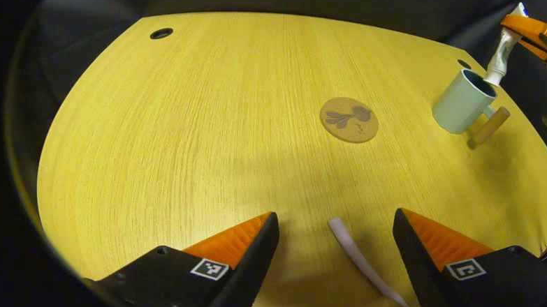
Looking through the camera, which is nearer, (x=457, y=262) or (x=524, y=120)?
(x=457, y=262)

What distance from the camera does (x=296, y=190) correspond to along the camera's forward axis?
219mm

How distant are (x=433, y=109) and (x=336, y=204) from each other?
26.6cm

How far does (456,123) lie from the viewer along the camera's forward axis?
267mm

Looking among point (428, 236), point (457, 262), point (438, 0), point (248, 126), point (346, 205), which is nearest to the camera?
point (457, 262)

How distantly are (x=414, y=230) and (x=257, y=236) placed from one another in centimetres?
9.0

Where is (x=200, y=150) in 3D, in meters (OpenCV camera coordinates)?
(-0.082, -0.002, 0.239)

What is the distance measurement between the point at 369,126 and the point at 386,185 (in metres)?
0.096

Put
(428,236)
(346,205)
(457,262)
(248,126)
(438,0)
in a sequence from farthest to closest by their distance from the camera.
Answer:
(438,0), (248,126), (346,205), (428,236), (457,262)

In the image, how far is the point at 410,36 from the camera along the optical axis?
1.611ft

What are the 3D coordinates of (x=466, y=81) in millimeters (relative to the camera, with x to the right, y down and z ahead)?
(276, -117, 220)

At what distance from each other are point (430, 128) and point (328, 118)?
173mm

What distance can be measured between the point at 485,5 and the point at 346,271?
2.979 ft

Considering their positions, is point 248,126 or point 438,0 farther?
point 438,0

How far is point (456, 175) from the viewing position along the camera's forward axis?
0.232 meters

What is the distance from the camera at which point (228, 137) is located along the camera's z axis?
0.252 meters

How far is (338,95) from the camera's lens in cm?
30.6

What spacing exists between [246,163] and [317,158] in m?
0.077

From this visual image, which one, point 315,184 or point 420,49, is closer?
point 315,184

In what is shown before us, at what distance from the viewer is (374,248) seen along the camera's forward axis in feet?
0.606

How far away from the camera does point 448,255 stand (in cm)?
7.2

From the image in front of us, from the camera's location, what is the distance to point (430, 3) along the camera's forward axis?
0.387 metres

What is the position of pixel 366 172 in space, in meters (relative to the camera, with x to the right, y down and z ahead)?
(0.102, 0.026, 0.234)
